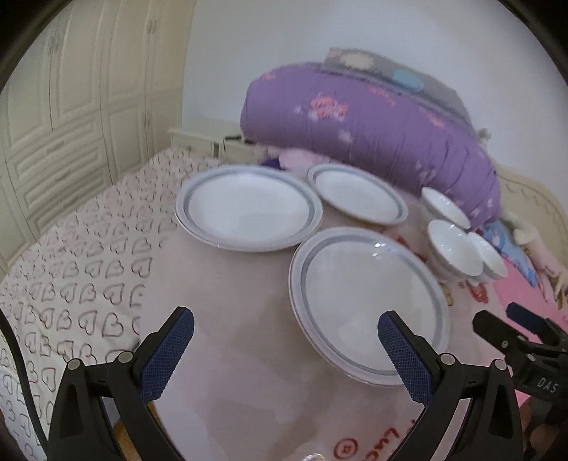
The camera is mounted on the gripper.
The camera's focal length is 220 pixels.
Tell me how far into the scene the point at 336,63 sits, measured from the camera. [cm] About 46.9 centimetres
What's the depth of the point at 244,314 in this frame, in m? About 0.171 metres
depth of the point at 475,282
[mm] About 267 millimetres
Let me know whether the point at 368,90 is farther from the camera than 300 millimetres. Yes
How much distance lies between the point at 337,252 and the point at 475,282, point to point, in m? About 0.250 metres
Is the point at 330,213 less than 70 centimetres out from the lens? Yes
